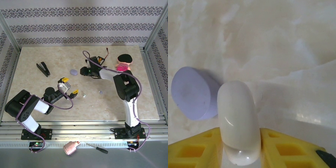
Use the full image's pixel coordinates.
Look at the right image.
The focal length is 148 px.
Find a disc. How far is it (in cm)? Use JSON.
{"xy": [191, 93], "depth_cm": 13.4}
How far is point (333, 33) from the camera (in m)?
0.11
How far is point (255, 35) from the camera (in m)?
0.14
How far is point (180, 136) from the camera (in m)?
0.17
